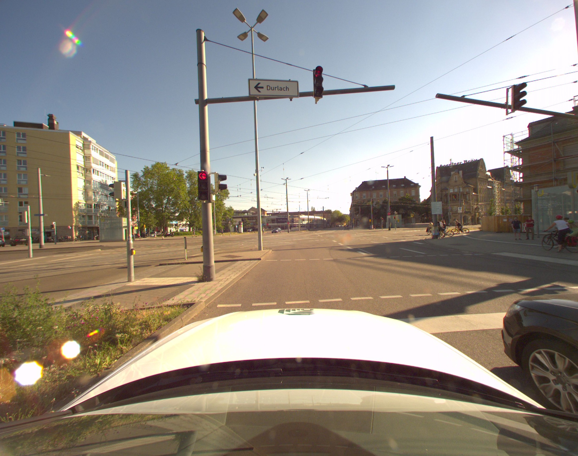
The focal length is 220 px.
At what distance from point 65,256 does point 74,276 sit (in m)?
10.9

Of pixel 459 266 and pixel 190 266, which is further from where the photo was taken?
pixel 190 266

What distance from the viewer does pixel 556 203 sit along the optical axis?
1874 cm

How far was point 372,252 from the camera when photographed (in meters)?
12.8

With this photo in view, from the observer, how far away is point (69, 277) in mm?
7810

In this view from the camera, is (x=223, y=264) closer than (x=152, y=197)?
Yes

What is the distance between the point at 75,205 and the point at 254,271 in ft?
197

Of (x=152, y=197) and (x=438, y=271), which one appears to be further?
(x=152, y=197)

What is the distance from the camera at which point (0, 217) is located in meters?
41.9

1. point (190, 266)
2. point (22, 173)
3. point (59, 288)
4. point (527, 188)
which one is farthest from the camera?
point (22, 173)

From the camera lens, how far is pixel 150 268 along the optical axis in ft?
30.5

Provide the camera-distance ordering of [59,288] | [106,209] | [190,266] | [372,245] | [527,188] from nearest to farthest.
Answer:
1. [59,288]
2. [190,266]
3. [372,245]
4. [527,188]
5. [106,209]

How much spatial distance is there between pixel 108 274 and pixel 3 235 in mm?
59711

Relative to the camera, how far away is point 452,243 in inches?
673

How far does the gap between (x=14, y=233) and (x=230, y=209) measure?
159 ft

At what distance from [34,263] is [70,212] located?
46.0 meters

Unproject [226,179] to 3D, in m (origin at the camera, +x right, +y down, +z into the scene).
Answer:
(-2.05, -1.42, 6.63)

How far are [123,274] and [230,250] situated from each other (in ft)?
25.0

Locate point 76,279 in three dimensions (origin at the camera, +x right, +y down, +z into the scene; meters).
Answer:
(-7.34, 1.78, 7.31)

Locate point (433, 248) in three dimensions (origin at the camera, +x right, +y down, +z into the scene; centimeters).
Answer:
(949, 145, 1464)

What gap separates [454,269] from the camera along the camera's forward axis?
7671mm

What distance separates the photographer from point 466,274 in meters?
6.75

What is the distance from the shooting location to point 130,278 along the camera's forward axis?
6791 mm
